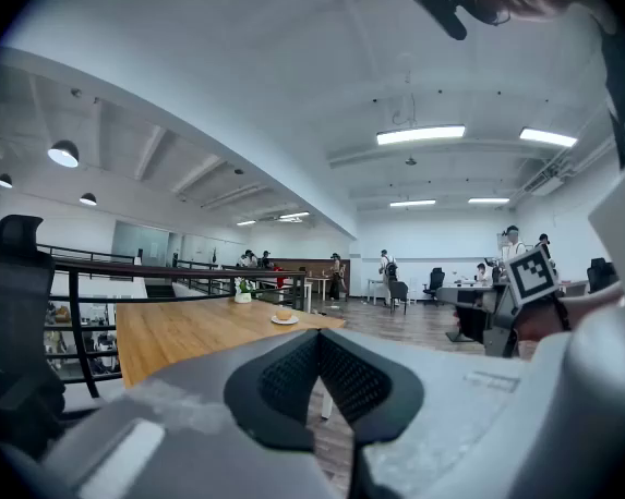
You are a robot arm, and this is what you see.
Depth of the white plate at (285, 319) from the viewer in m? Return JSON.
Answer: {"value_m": 0.87}
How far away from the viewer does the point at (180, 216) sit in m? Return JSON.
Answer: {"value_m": 5.11}
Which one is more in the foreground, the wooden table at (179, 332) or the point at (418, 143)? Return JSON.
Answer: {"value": "wooden table at (179, 332)"}
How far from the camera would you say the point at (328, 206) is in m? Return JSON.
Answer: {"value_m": 3.35}
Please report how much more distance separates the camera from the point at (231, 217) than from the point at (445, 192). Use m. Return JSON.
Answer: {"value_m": 2.76}
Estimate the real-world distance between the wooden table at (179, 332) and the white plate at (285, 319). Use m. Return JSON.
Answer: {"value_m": 0.52}
